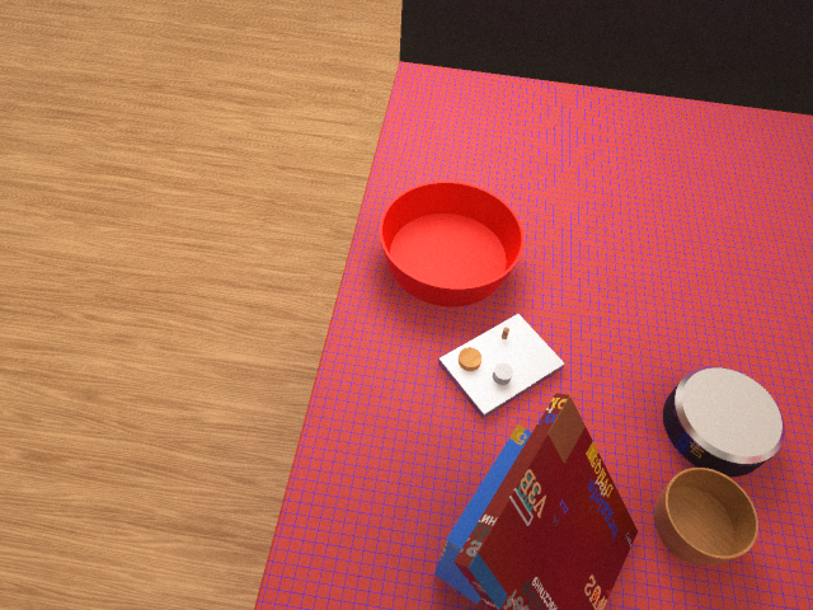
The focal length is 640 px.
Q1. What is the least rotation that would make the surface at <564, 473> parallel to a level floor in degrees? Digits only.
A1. 53

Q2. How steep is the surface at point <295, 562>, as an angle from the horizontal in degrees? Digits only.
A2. 0

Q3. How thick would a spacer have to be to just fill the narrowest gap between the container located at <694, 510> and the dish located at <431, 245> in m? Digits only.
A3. 0.21

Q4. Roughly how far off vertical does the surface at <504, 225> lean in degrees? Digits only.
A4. 14

